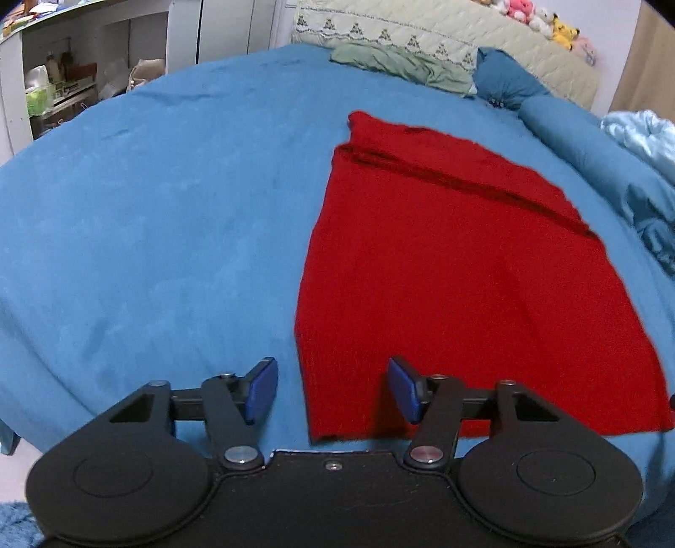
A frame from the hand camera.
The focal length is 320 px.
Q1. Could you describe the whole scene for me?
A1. A black gripper with blue pads on its fingers is facing a bed covered in blue fabric, with a red cloth spread out on top. Pillows and a greenish cloth lie further back, near a pale padded headboard with plush toys along it. A light-coloured unit with cluttered shelves stands to the left.

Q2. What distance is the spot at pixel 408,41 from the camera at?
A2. 1206mm

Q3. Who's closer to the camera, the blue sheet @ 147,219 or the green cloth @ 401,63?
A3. the blue sheet

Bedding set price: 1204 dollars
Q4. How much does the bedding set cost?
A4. The bedding set costs 1204 dollars.

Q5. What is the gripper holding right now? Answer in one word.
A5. Nothing

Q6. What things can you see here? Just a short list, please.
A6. Bed, red cloth, pillows, green cloth, plush toys, shelves, gripper

